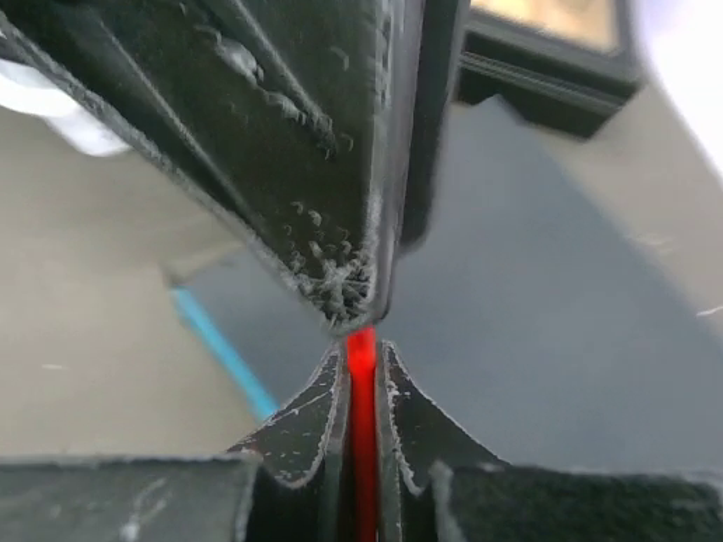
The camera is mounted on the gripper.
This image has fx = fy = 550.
Of the spot at (491, 308) and the spot at (695, 156), the more remote from the camera is the spot at (695, 156).
The distance from the camera to the spot at (456, 307) is 13.8 inches.
The spot at (363, 376) lies at a distance from the spot at (456, 307) of about 9.6 inches.
The depth at the spot at (234, 258) is 13.1 inches.
Measured from the camera, the spot at (363, 376) is 4.5 inches away.
Seen from the camera, the spot at (430, 453) lies at a depth of 3.0 inches.
